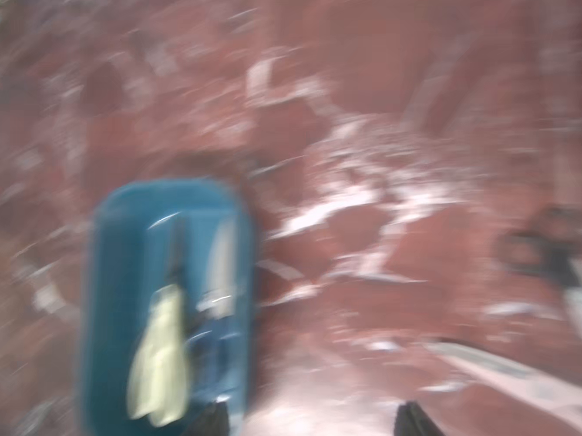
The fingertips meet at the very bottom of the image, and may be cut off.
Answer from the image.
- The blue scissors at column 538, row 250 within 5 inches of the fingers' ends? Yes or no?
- No.
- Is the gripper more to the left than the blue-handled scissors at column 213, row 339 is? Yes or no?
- No.
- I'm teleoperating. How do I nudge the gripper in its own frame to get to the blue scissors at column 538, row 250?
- 20 centimetres right, 3 centimetres down and 17 centimetres forward.
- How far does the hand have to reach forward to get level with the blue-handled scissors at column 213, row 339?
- 16 centimetres.
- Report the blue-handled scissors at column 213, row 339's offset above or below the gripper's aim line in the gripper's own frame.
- 12 centimetres down.
